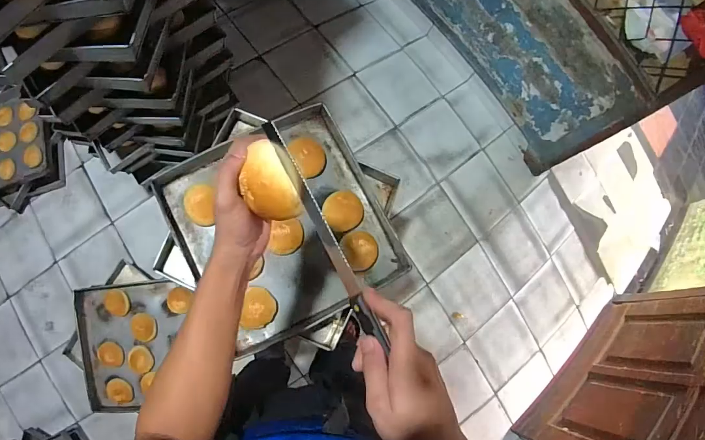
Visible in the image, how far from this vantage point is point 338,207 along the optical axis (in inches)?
34.87

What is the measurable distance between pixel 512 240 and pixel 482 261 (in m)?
0.161

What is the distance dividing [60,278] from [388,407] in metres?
1.479

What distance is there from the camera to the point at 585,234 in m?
1.776

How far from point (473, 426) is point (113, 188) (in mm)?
1780

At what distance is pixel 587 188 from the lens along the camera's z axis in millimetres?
1842

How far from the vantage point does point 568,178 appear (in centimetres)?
181.6

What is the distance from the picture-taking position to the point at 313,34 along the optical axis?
5.620 ft

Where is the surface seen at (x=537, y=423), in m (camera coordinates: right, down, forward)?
(0.817, 0.842, 1.438)

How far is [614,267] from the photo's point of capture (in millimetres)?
1772

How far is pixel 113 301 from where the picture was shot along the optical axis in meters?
1.156

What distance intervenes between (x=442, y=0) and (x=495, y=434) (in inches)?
74.53

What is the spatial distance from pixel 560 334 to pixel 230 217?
1748mm

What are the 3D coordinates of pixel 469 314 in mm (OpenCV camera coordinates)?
(478, 376, 1564)

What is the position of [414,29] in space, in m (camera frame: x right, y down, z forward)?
(0.325, -0.902, 1.785)

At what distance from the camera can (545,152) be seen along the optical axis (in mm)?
1622

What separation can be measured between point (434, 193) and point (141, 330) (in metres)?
1.231

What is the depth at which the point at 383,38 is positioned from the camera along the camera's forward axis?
1.748 m
